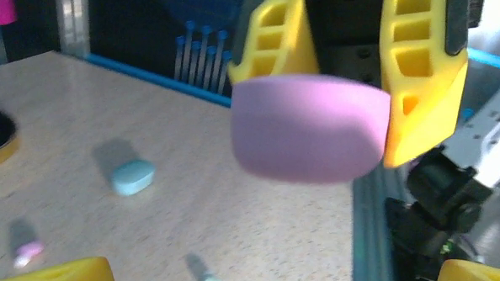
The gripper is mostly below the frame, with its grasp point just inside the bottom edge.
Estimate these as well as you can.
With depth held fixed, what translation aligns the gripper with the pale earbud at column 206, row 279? 2.7 in left / 7.7 in down
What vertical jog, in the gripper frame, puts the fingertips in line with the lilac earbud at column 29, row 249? 6.0 in down
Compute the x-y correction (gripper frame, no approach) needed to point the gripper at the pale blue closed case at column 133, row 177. 7.2 in left / 5.6 in down
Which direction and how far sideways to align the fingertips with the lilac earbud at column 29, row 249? 9.4 in left
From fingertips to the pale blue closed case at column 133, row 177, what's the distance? 14.7 in
